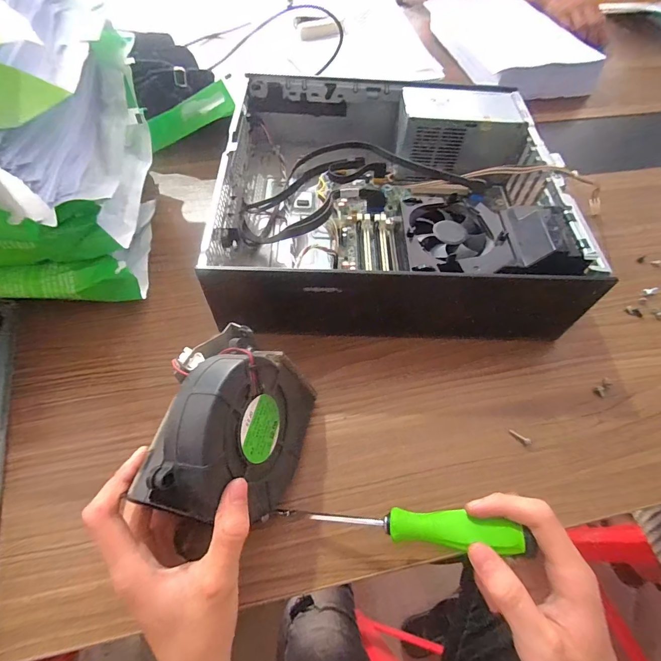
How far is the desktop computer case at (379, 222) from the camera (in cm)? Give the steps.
Edge pixels: (198, 255), (616, 278)
Real size ≈ 49.7 cm
Size in pixels = √((616 − 198)² + (278 − 255)²) = 419 px
Focal length ≈ 370 px
Distance from the camera = focal length × real size / size in pixels = 370 × 49.7 / 419 = 43.9 cm
